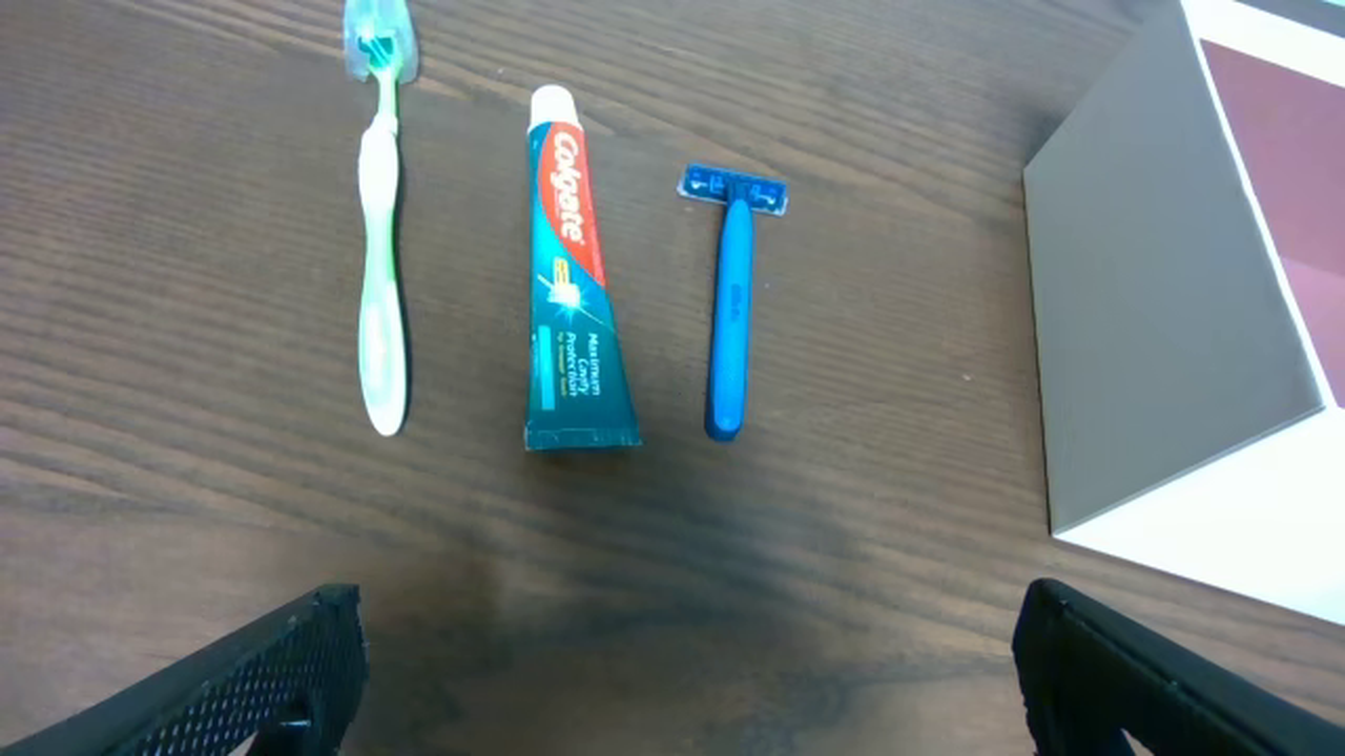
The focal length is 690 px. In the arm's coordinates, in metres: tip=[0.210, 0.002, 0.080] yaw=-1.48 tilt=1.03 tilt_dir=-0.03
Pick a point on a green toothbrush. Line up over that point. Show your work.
Green toothbrush: pixel (381, 38)
Going straight down, the gripper lands at: (594, 704)
Offset right in the picture ≈ -0.100 m
Offset up in the picture ≈ 0.223 m
Picture right, in the arm's axes = (cos(yaw), sin(yaw)) = (cos(-1.48), sin(-1.48)) = (0.091, -0.996)
Picture up, in the arm's axes = (-sin(yaw), cos(yaw)) = (0.996, 0.091)
Move = offset right × picture right + offset up × picture up = -0.100 × (0.091, -0.996) + 0.223 × (0.996, 0.091) = (0.213, 0.120) m
Target = tip + move = (0.210, 0.002) + (0.213, 0.120) = (0.423, 0.122) m
Length of the move = √(0.213² + 0.120²) = 0.244 m
Lined up before the move (within 0.02 m)? 0.244 ≥ 0.02, so no
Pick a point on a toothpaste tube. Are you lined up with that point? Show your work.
Toothpaste tube: pixel (581, 412)
Going straight down, the gripper lands at: (594, 704)
Offset right in the picture ≈ -0.011 m
Offset up in the picture ≈ 0.077 m
Picture right, in the arm's axes = (cos(yaw), sin(yaw)) = (cos(-1.48), sin(-1.48)) = (0.091, -0.996)
Picture up, in the arm's axes = (-sin(yaw), cos(yaw)) = (0.996, 0.091)
Move = offset right × picture right + offset up × picture up = -0.011 × (0.091, -0.996) + 0.077 × (0.996, 0.091) = (0.076, 0.018) m
Target = tip + move = (0.210, 0.002) + (0.076, 0.018) = (0.286, 0.020) m
Length of the move = √(0.076² + 0.018²) = 0.078 m
Lined up (within 0.02 m)? 0.078 ≥ 0.02, so no
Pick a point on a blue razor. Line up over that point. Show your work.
Blue razor: pixel (749, 196)
Going straight down, the gripper lands at: (594, 704)
Offset right in the picture ≈ 0.046 m
Offset up in the picture ≈ 0.181 m
Picture right, in the arm's axes = (cos(yaw), sin(yaw)) = (cos(-1.48), sin(-1.48)) = (0.091, -0.996)
Picture up, in the arm's axes = (-sin(yaw), cos(yaw)) = (0.996, 0.091)
Move = offset right × picture right + offset up × picture up = 0.046 × (0.091, -0.996) + 0.181 × (0.996, 0.091) = (0.184, -0.029) m
Target = tip + move = (0.210, 0.002) + (0.184, -0.029) = (0.394, -0.027) m
Length of the move = √(0.184² + (-0.029)²) = 0.186 m
Lined up before the move (within 0.02 m)? 0.186 ≥ 0.02, so no
